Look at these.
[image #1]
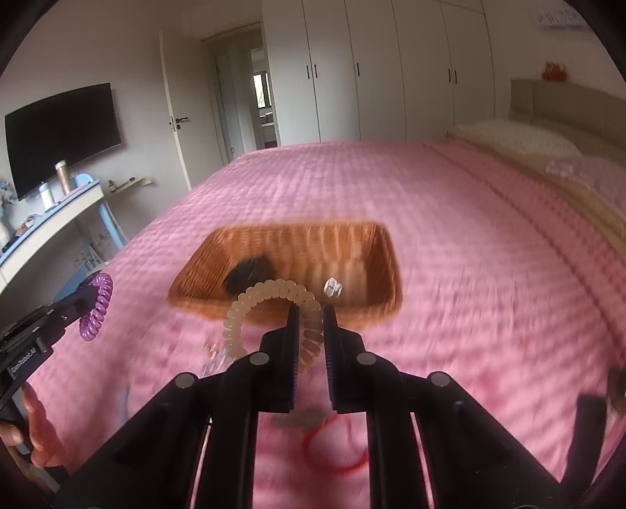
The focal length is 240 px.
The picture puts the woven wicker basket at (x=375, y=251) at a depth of 33.9 cm.
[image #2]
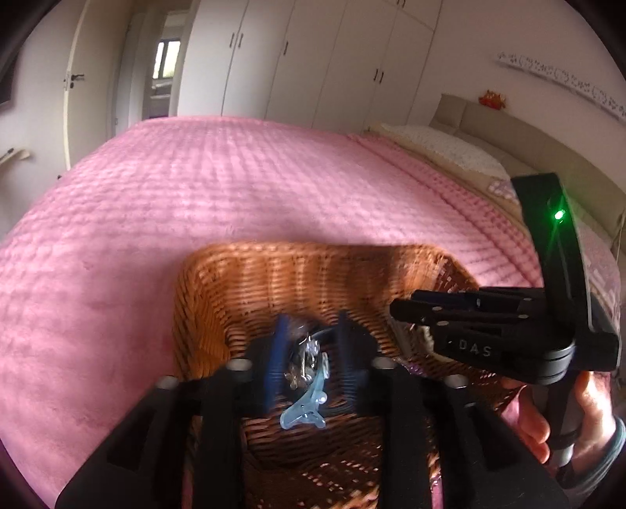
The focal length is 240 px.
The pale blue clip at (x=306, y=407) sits 10.9 cm from the camera.
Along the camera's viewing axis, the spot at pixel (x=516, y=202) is 62.2 cm out.
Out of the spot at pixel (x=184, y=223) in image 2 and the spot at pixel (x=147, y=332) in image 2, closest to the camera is the spot at pixel (x=147, y=332) in image 2.
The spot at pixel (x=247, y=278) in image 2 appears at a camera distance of 18.6 cm.
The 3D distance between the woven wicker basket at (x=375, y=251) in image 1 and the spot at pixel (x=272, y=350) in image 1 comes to 27.9 cm.
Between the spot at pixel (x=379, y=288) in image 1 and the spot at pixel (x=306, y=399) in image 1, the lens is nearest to the spot at pixel (x=306, y=399) in image 1.
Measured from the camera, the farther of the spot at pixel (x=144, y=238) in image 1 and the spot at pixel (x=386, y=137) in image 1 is the spot at pixel (x=386, y=137) in image 1.
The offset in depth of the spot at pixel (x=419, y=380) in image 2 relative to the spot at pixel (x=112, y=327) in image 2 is -7.4 cm.
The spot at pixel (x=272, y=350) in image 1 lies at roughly 8.5 cm from the camera.
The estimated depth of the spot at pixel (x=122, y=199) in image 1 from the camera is 139.1 cm.
